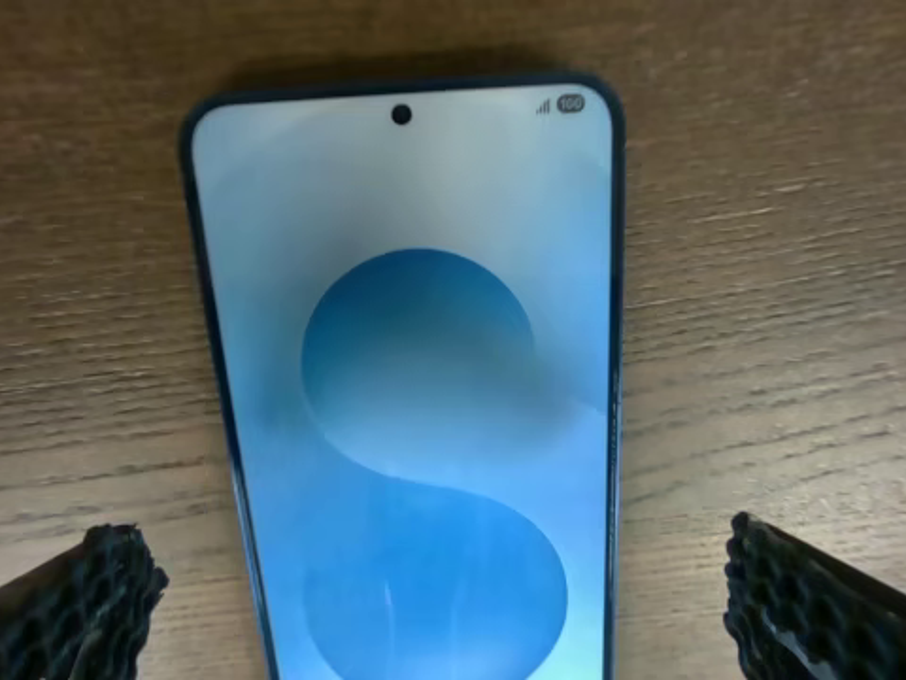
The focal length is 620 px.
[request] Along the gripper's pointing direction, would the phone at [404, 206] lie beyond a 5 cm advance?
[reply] No
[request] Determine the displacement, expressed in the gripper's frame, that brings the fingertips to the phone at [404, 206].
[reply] Left 0.6 cm, up 4.6 cm, forward 3.6 cm
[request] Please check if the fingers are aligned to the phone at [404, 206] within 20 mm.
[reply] No
